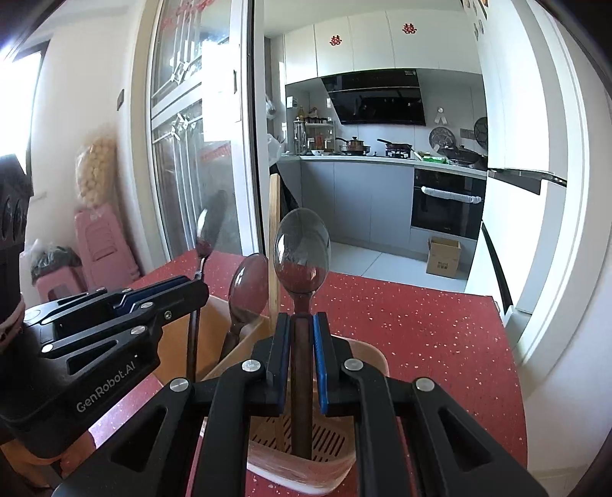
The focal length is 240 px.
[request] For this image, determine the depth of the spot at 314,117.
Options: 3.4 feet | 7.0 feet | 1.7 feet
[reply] 7.0 feet
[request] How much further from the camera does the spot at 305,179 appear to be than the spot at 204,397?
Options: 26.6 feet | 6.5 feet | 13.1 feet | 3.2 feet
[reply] 6.5 feet
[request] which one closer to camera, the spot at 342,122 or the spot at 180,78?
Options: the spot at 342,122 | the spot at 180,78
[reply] the spot at 180,78
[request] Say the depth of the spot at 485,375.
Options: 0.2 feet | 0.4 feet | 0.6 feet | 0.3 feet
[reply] 0.6 feet
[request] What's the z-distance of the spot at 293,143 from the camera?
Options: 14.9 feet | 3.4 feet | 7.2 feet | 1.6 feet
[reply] 7.2 feet
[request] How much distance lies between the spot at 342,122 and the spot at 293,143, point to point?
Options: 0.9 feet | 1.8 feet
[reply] 1.8 feet
